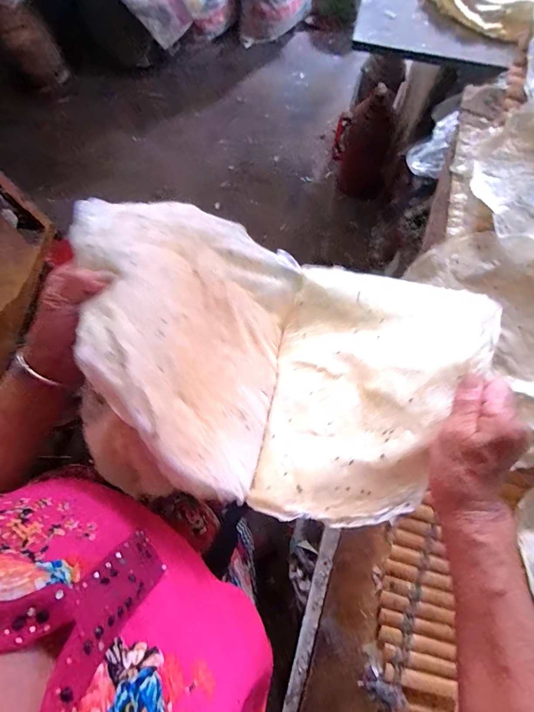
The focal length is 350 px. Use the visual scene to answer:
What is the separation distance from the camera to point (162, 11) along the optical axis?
4.385 feet

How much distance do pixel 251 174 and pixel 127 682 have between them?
1620mm

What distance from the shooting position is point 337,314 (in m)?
0.45

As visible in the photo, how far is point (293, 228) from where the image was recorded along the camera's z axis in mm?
1430

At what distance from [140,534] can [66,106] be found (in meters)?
2.23

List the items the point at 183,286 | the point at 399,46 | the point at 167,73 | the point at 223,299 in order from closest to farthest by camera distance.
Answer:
the point at 183,286
the point at 223,299
the point at 399,46
the point at 167,73

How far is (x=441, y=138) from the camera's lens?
2.110 ft

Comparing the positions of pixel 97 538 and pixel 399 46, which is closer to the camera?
pixel 97 538

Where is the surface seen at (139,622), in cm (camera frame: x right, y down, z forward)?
(-7.9, 16.6, 21.5)

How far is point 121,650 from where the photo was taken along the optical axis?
19.0 centimetres

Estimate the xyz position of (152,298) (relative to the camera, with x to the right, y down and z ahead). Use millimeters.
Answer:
(-102, -52, 309)

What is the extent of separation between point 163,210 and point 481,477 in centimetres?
39.5

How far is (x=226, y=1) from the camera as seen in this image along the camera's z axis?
1.47 metres

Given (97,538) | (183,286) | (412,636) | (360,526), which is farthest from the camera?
(412,636)

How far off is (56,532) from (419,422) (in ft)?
0.94

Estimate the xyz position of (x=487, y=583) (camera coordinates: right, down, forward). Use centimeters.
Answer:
(14.3, 14.6, 22.3)

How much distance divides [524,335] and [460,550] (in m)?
0.40

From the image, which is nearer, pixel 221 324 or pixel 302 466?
pixel 302 466

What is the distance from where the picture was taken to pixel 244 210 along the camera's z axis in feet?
4.83

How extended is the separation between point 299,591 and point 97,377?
0.92 meters

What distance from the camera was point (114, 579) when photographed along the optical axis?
0.22 meters

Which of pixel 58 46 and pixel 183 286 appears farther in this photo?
pixel 58 46

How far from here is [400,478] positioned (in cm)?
29.2
